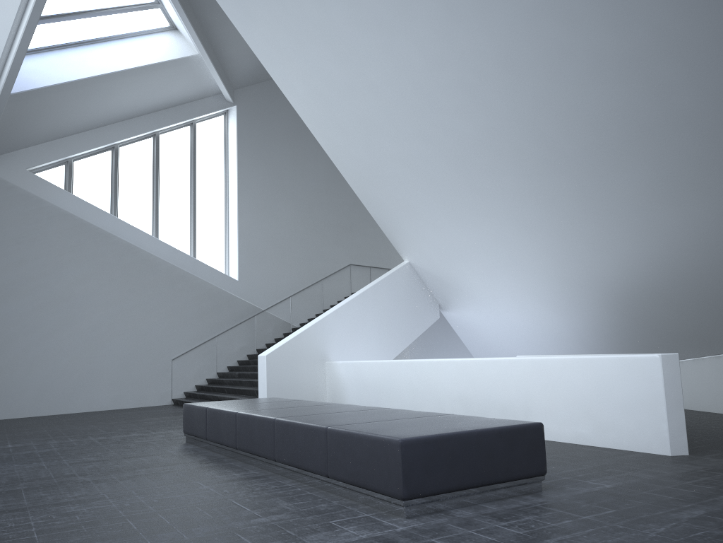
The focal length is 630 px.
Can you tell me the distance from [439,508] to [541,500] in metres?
0.87

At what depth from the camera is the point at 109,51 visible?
1610 centimetres

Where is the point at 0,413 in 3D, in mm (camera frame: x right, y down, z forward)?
(-8450, 3312, 14650)

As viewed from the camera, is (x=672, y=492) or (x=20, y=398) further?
(x=20, y=398)

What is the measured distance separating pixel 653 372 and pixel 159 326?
46.4 feet

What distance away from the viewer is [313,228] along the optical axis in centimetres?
2274

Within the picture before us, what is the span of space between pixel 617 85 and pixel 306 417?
5.33 metres

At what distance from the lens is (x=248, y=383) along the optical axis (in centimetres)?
1577

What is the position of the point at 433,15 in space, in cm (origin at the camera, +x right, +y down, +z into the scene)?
(99, -353, 864)

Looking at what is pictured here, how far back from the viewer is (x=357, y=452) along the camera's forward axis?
5.08 meters

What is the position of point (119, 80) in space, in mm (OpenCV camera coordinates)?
(-6254, -4939, 16192)

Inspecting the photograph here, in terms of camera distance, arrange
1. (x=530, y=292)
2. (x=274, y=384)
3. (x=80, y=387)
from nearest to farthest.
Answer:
1. (x=274, y=384)
2. (x=530, y=292)
3. (x=80, y=387)

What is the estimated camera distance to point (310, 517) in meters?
4.66

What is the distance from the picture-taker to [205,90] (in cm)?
1956

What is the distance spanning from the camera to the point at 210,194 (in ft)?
66.8

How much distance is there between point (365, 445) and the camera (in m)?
4.98

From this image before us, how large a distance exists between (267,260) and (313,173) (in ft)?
13.3

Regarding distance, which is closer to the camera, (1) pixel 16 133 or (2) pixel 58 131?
(1) pixel 16 133

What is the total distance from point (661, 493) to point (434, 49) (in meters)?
6.69

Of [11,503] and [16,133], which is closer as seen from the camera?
[11,503]

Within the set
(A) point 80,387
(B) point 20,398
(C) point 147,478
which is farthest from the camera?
(A) point 80,387

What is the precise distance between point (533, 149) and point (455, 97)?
57.7 inches

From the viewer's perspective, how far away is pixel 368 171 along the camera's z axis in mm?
14172
